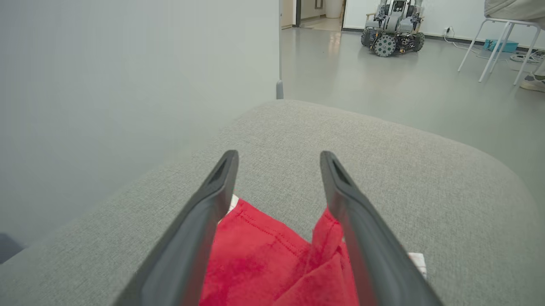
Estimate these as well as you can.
how far is pixel x=463, y=193 from the red garment at x=264, y=264 in real life
Roughly is fine.
Around 0.27 m.
how far is pixel x=359, y=150 from pixel x=190, y=78 in real life
Roughly is fine.
Around 0.51 m.
how far is pixel x=362, y=261 from pixel x=318, y=38 in real life
Roughly is fine.
Around 3.61 m.
how far is pixel x=474, y=96 from pixel x=63, y=136 in real life
Roughly is fine.
Around 2.20 m.
Tell me which of pixel x=359, y=150 and the red garment at x=264, y=264 is more distant from the lens.
Pixel x=359, y=150.
Is the camera closer to pixel x=474, y=96 than to pixel x=190, y=78? Yes or no?
No.
Distance from camera: which is greater, pixel x=463, y=193 or pixel x=63, y=136?
Pixel x=63, y=136.
